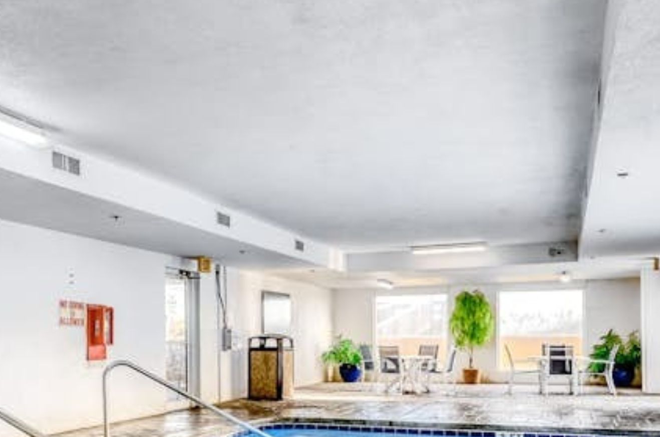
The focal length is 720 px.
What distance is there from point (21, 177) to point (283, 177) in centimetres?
244

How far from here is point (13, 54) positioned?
3.83 meters

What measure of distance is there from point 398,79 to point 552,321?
44.5ft

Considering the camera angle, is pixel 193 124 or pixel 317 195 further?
pixel 317 195

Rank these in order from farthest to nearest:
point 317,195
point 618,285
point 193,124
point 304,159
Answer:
point 618,285, point 317,195, point 304,159, point 193,124

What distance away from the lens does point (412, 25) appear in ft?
12.2

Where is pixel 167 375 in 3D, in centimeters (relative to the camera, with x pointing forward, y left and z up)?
(980, 232, -223)

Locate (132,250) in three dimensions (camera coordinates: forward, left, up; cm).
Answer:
(902, 254, -42)

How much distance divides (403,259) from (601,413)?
4302 mm

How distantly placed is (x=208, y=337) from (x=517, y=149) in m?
6.06

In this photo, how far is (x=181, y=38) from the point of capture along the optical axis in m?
3.75

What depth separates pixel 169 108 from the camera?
189 inches

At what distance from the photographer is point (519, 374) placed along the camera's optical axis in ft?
50.5

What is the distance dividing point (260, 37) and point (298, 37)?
0.19 meters

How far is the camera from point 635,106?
397cm

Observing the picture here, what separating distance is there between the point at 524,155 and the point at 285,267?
6.01 meters

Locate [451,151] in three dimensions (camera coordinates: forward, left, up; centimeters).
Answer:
(610, -95, 50)

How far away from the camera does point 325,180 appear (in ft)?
22.9

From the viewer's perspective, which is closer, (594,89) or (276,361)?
(594,89)

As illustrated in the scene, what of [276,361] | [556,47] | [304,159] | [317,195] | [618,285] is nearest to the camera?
[556,47]

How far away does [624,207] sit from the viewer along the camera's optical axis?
22.2ft

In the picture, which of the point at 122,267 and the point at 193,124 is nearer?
the point at 193,124

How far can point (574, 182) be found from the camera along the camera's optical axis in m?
7.41
